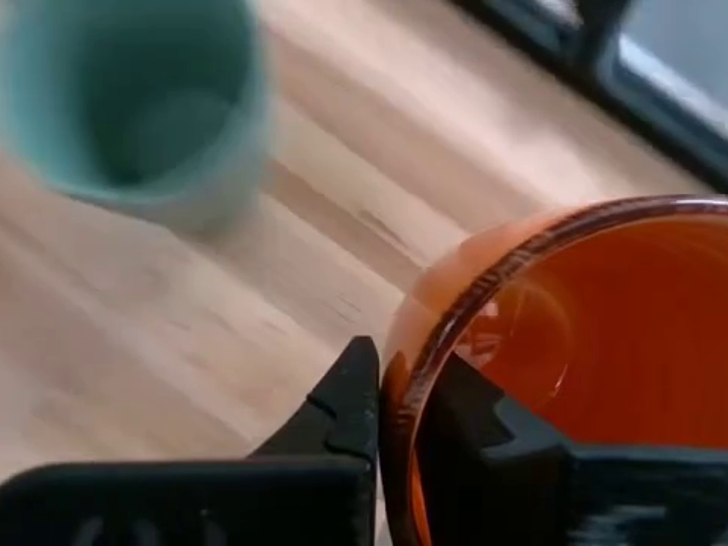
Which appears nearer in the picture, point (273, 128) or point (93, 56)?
point (93, 56)

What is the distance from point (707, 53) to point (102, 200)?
315mm

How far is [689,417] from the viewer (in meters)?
0.127

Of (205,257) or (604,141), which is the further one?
(604,141)

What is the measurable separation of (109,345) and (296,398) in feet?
0.305

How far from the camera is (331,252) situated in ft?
0.812

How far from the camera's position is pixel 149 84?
22.2cm

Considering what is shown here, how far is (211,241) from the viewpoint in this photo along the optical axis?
0.241 metres

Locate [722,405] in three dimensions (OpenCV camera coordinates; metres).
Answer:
(0.087, 0.032, 0.122)

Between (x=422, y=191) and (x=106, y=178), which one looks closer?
(x=106, y=178)

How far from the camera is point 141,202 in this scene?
0.488ft

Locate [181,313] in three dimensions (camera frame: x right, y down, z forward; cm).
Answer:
(-8.9, 2.0, 23.6)

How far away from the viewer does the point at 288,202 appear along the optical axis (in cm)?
24.8

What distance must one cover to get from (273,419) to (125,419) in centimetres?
7.0

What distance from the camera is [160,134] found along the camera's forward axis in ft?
0.787

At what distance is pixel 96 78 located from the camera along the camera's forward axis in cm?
19.4

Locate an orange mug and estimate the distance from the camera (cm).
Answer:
[610,364], 13.9 cm

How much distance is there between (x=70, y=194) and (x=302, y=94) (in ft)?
0.465
